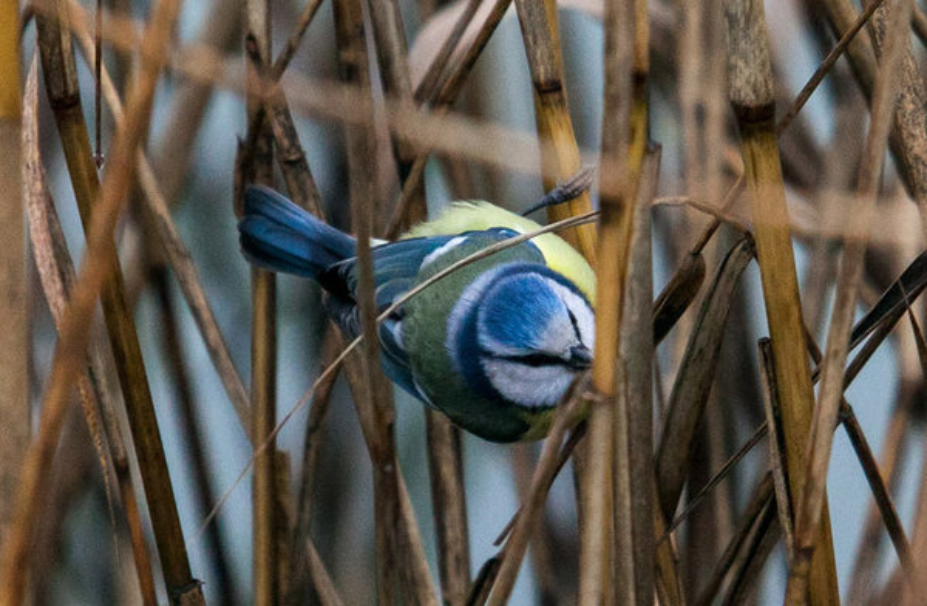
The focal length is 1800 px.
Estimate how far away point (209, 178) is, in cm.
57.4
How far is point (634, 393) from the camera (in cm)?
35.2
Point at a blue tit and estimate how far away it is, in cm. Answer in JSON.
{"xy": [458, 317], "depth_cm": 49.2}
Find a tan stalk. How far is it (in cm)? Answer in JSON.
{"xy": [176, 254], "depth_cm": 44.6}
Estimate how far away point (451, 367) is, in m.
0.49
